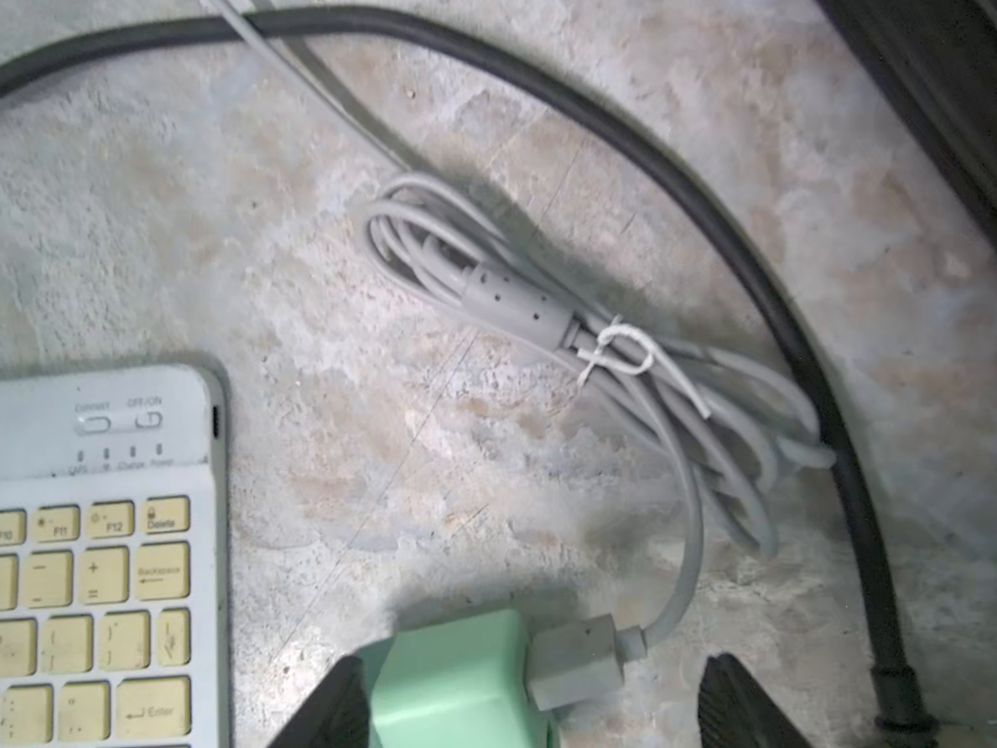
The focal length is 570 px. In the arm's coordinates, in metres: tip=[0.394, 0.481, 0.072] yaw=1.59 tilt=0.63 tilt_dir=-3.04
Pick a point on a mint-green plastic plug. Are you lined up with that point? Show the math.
Mint-green plastic plug: at (464, 734)
Going straight down, the gripper lands at: (537, 623)
Offset right in the picture ≈ -0.016 m
Offset up in the picture ≈ -0.020 m
Picture right, in the arm's axes = (cos(yaw), sin(yaw)) = (cos(1.59), sin(1.59)) = (-0.019, 1.000)
Picture up, in the arm's axes = (-sin(yaw), cos(yaw)) = (-1.000, -0.019)
Move = offset right × picture right + offset up × picture up = -0.016 × (-0.019, 1.000) + (-0.020) × (-1.000, -0.019) = (0.020, -0.016) m
Goal = tip + move = (0.394, 0.481) + (0.020, -0.016) = (0.414, 0.465) m
Distance to move = √(0.020² + (-0.016)²) = 0.026 m
Lined up (within 0.02 m)? 0.026 ≥ 0.02, so no
